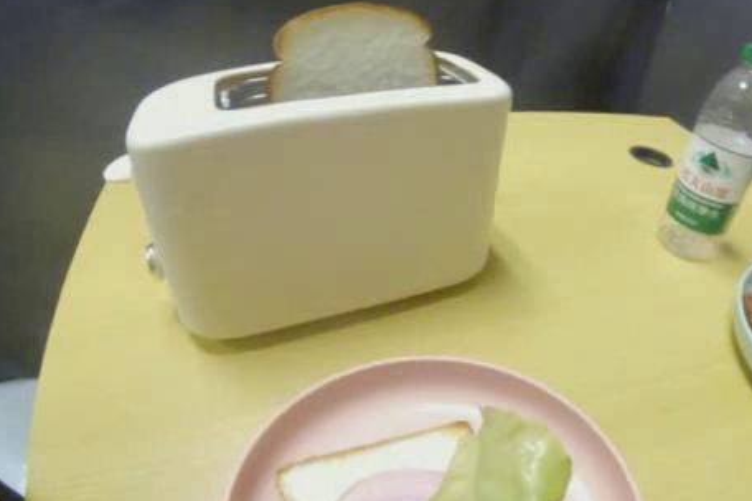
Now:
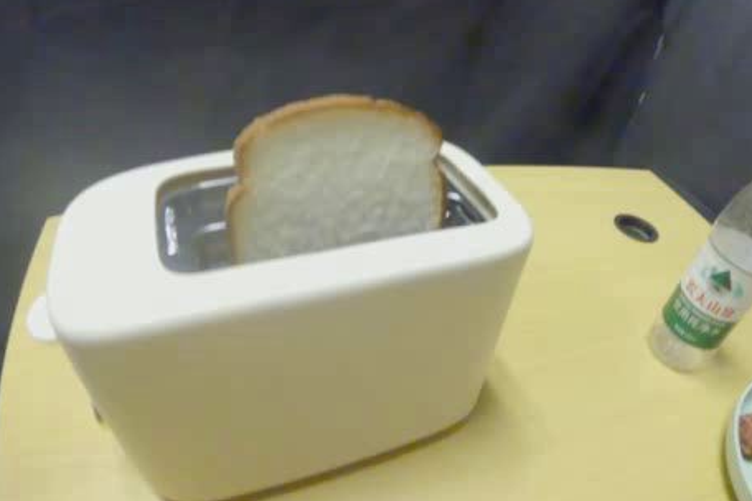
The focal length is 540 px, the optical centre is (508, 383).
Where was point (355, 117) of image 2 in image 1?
[363, 14]
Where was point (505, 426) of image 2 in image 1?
[514, 289]
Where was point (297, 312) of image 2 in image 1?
[317, 131]
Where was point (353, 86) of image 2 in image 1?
hidden
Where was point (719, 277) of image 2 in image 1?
[707, 160]
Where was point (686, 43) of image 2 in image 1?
[689, 2]
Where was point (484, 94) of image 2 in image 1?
[508, 59]
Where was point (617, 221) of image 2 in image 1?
[632, 151]
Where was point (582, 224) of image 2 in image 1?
[599, 154]
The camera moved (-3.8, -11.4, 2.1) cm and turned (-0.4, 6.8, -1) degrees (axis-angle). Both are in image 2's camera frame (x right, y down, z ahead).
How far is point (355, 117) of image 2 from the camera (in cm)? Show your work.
Same point in image 1: (363, 14)
Lens distortion: too large to triangulate
Depth by eye ≈ 20.3 cm
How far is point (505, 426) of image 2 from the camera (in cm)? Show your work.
Same point in image 1: (514, 289)
Lens distortion: too large to triangulate
Depth by eye ≈ 37.1 cm
